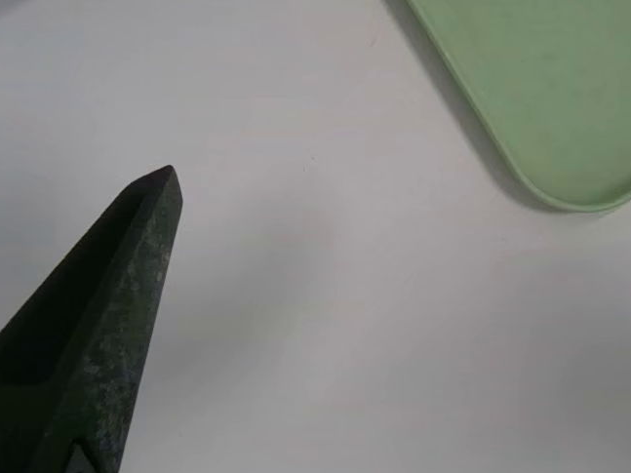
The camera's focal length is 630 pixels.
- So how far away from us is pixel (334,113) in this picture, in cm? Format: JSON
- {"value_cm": 28.4}
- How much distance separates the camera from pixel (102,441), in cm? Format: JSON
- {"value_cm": 8.9}
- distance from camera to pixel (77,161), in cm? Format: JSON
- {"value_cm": 29.7}
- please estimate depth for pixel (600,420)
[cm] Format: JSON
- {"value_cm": 26.5}
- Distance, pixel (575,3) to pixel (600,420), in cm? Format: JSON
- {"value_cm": 18.5}
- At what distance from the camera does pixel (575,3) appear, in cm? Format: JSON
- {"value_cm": 26.9}
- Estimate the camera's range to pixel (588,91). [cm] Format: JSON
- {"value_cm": 26.8}
